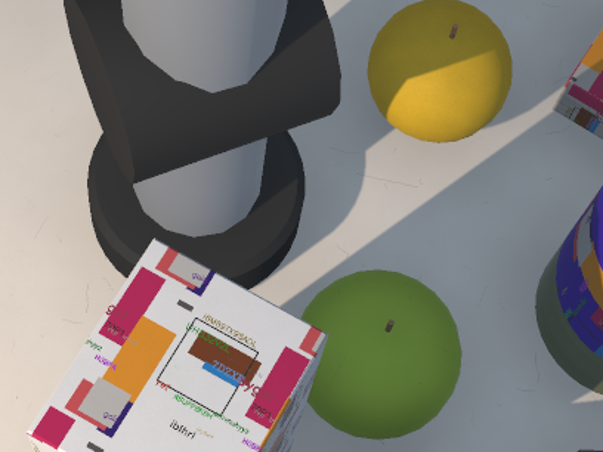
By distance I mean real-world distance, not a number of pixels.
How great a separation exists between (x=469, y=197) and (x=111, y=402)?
11.77 inches

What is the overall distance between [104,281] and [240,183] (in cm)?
10.3

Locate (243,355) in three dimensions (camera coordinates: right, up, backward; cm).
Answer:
(-1.9, -4.2, -44.0)

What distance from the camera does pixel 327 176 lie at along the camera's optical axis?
0.679 m

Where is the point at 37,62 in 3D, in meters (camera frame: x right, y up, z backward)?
(-0.136, 0.084, -0.690)

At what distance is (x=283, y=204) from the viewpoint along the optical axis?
24.90 inches

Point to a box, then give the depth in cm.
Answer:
(176, 411), 43.1 cm

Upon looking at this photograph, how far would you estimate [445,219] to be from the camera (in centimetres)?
67.5

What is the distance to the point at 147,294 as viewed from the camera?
0.445 meters

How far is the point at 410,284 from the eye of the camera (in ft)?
1.951

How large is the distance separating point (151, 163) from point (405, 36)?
0.619 ft

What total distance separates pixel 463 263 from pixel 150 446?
0.912 feet

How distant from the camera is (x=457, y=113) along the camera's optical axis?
0.643 m

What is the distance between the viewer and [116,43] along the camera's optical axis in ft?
1.579

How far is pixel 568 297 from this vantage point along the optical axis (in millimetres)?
608
